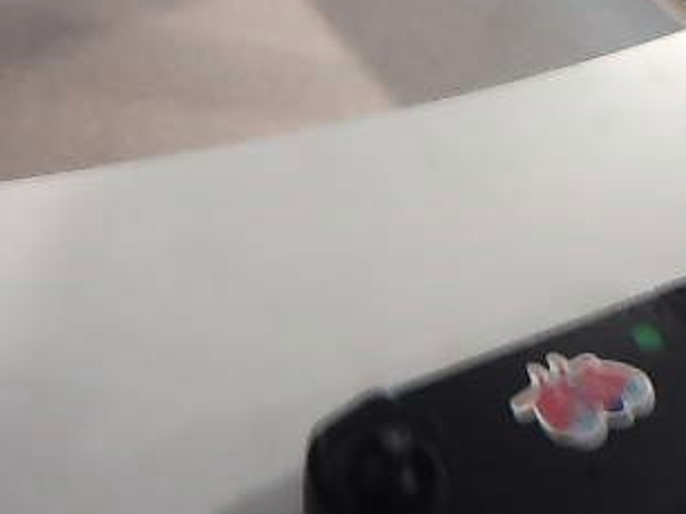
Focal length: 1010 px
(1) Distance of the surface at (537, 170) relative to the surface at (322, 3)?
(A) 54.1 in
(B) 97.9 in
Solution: A
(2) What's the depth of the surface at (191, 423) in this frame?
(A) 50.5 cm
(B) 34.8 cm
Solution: B
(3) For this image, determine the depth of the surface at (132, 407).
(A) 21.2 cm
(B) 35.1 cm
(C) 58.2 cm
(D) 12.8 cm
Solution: B
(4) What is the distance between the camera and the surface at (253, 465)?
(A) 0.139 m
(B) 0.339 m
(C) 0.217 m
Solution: B
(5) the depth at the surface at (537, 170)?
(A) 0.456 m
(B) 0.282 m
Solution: A
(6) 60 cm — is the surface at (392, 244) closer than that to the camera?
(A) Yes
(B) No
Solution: A
